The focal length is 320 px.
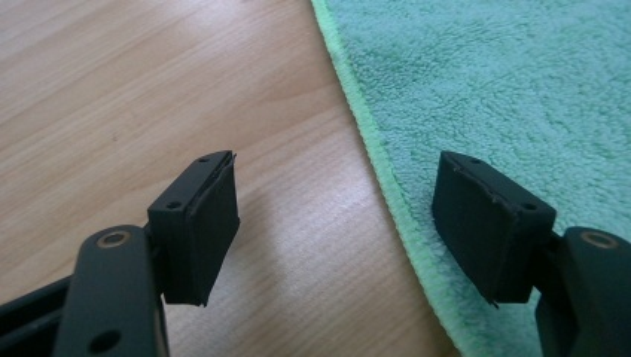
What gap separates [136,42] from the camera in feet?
0.490

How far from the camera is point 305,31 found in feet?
0.468

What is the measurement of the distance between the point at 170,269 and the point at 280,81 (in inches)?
3.52

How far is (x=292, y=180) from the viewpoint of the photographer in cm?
11.7

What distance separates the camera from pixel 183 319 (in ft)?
0.336

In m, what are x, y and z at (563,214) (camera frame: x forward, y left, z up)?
(0.092, -0.071, -0.010)

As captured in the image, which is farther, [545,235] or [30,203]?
[30,203]

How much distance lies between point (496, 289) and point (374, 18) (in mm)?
120

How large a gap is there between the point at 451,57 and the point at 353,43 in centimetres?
4.1

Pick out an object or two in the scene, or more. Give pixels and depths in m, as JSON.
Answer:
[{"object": "towel", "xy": [521, 89], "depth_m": 0.122}]

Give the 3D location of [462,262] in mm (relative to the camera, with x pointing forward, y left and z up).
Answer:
(83, -38, -22)

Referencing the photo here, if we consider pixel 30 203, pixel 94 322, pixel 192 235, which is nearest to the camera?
pixel 94 322

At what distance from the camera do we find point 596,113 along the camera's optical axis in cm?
11.6

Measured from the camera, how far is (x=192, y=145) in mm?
126

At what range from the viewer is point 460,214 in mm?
83

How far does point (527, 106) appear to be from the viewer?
0.392ft

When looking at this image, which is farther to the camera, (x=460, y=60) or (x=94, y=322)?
(x=460, y=60)

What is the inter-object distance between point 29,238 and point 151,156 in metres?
0.051
